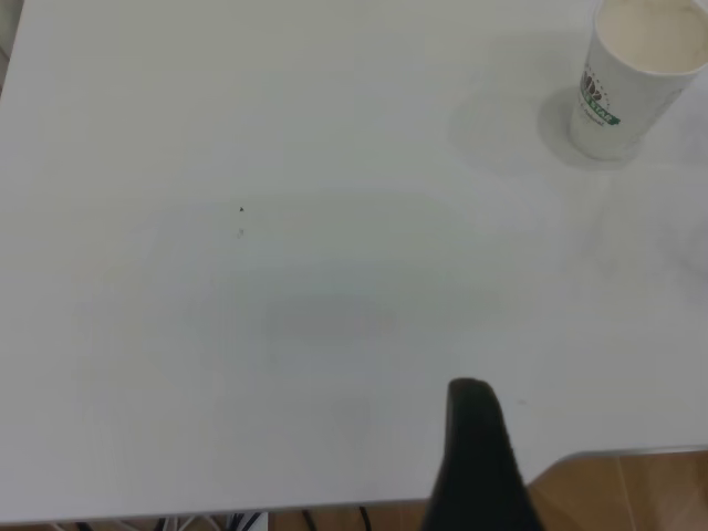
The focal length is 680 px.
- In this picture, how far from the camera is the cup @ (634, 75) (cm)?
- I'd estimate 47 centimetres.
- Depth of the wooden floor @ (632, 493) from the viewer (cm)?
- Roughly 137 centimetres.
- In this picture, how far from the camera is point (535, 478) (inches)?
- Somewhere near 18 inches.
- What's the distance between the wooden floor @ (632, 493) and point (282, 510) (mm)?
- 1116 millimetres
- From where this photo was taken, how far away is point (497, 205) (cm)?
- Approximately 56 centimetres.
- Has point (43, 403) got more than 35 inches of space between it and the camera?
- No.
